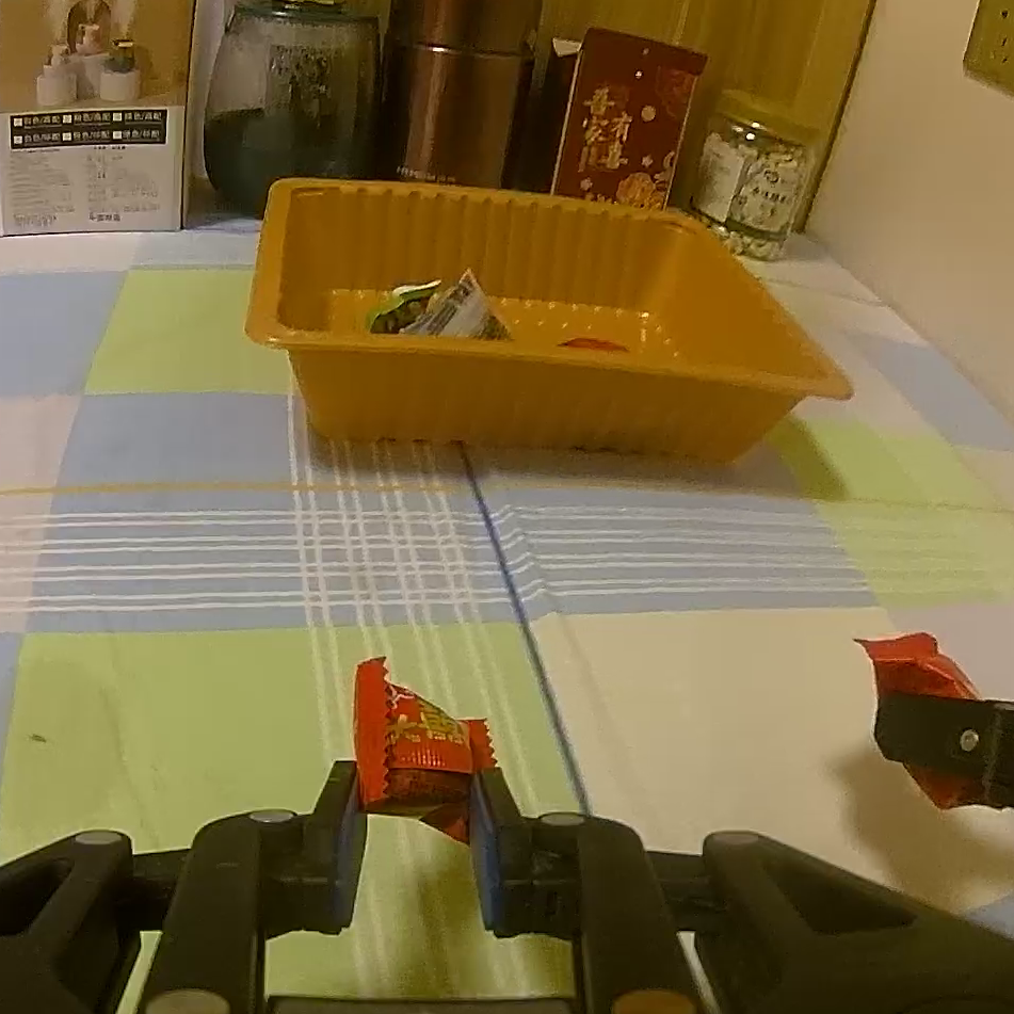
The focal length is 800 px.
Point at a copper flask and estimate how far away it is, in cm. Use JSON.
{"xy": [460, 81], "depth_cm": 48.3}
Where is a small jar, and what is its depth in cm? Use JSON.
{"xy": [758, 188], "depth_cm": 57.4}
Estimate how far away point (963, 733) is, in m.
0.153
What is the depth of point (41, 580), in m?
0.268
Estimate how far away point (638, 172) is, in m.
0.562
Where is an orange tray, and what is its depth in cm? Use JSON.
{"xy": [657, 417], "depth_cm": 34.3}
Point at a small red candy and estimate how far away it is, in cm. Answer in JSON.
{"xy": [417, 742], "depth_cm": 15.2}
